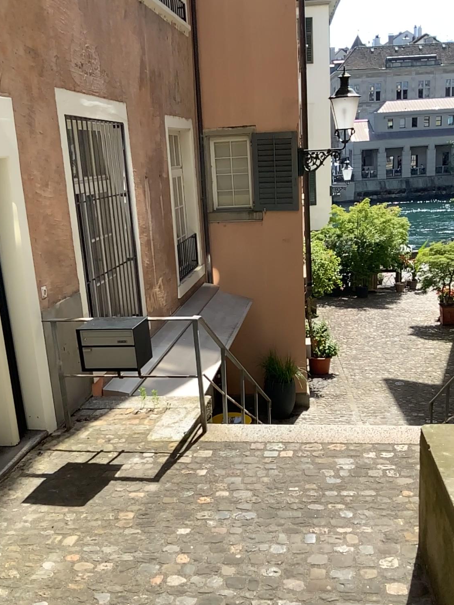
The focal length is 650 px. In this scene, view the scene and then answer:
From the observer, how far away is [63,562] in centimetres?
330

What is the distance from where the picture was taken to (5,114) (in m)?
4.16

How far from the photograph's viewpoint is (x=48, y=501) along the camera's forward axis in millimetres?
3930

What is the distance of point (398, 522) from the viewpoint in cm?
343

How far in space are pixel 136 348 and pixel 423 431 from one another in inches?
87.4

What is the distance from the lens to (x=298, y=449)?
4393mm

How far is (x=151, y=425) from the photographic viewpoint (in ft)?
16.1

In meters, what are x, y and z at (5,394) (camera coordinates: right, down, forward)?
(-1.60, 0.67, 4.72)

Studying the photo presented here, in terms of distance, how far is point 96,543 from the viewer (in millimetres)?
3449

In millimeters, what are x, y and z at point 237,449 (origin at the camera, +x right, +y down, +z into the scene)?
(70, 1018, 4435)

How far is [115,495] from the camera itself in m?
3.95

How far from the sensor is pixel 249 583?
303cm

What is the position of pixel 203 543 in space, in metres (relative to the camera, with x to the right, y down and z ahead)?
(-0.12, 1.28, 3.38)

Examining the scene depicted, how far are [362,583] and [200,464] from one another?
5.05 feet

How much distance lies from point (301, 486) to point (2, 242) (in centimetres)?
256
